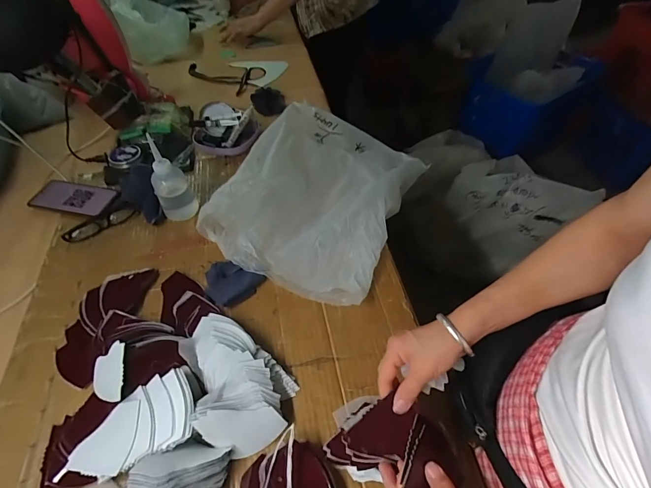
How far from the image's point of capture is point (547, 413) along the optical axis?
1.042 ft

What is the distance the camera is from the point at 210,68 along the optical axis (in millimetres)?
1159

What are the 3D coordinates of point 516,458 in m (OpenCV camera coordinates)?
(0.182, 0.204, 0.334)

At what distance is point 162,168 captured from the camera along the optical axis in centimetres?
61.3

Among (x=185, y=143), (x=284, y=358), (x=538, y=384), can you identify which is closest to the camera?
(x=538, y=384)

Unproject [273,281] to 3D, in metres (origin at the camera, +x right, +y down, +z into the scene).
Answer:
(-0.087, 0.062, 0.582)

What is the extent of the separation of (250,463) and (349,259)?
1.065 ft

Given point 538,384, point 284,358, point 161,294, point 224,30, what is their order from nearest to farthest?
point 538,384 → point 284,358 → point 161,294 → point 224,30

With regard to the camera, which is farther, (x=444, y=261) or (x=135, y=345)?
(x=444, y=261)

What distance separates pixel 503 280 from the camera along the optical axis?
390mm

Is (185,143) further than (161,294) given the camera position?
Yes

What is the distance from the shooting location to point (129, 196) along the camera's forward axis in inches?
26.66

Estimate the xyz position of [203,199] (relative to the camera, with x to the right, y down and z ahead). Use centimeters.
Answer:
(-25.6, -9.4, 73.7)

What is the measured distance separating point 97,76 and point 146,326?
1.916ft

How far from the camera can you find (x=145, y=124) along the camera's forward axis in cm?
78.8

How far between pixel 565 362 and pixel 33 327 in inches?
28.06

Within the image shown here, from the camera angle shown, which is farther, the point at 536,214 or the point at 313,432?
the point at 536,214

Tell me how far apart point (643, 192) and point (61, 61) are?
0.93 meters

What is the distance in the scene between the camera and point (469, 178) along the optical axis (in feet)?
4.94

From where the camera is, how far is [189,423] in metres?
0.41

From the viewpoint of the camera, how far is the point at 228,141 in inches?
31.15

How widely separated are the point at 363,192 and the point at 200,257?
0.34 meters

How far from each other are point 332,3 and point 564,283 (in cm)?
121.1
